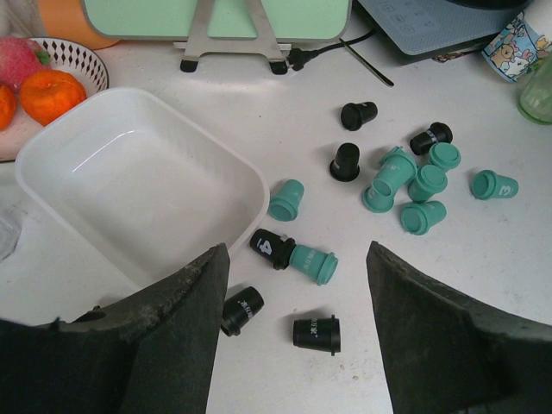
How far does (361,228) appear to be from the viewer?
38.7 cm

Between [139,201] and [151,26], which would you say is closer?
[139,201]

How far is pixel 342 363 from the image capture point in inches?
12.60

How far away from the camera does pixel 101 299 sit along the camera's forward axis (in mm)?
337

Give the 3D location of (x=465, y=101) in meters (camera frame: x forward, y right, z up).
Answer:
(0.489, 0.276, 0.156)

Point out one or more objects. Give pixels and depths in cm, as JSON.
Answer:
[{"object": "teal capsule", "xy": [313, 260], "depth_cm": 33.7}, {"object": "black capsule", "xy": [271, 245], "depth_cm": 34.3}]

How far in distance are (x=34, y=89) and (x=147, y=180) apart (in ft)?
0.54

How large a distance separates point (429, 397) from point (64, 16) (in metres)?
0.56

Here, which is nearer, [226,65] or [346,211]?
[346,211]

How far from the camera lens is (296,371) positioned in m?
0.32

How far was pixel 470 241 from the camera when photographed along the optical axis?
38.5cm

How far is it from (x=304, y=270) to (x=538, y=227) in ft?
0.96

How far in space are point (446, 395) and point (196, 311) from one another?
0.222 feet

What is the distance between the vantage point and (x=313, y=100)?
18.68 inches

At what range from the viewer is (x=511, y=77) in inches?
18.99

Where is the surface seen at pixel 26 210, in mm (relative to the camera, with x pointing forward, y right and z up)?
(378, -283, -2)

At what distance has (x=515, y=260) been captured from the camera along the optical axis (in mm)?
377
